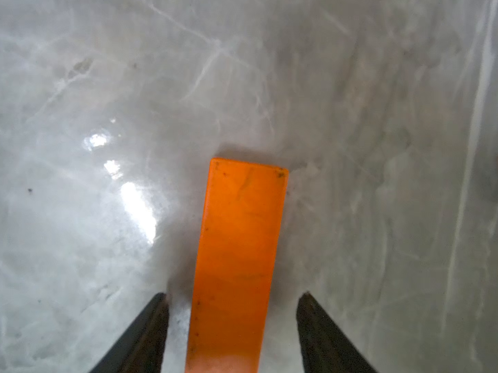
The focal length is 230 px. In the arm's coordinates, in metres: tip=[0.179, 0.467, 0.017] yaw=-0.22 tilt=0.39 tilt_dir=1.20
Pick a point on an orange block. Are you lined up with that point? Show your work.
Orange block: at (238, 255)
Spot straight below the gripper: (232, 306)
Offset right in the picture: about 0.002 m
Offset up in the picture: about 0.024 m
Picture right, in the arm's axes = (cos(yaw), sin(yaw)) = (cos(-0.22), sin(-0.22)) = (0.976, -0.218)
Picture up, in the arm's axes = (-sin(yaw), cos(yaw)) = (0.218, 0.976)
Move = offset right * picture right + offset up * picture up = 0.002 * (0.976, -0.218) + 0.024 * (0.218, 0.976) = (0.007, 0.023) m
Goal = tip + move = (0.179, 0.467) + (0.007, 0.023) = (0.186, 0.490) m
Length of the move = sqrt(0.007^2 + 0.023^2) = 0.024 m
Lined up (within 0.02 m)? 0.024 >= 0.02, so no
